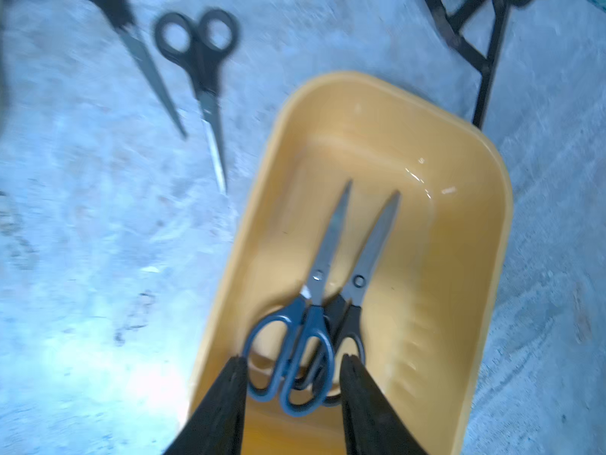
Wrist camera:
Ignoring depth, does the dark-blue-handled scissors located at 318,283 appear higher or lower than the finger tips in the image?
higher
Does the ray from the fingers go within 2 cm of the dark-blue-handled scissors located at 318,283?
no
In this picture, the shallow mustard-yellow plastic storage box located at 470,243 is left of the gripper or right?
right
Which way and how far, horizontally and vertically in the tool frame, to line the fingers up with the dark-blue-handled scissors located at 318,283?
2.3 cm to the right, then 4.1 cm down
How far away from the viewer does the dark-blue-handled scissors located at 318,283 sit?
roughly 20.1 cm
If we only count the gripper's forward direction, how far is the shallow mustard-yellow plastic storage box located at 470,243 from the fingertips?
roughly 9.4 cm
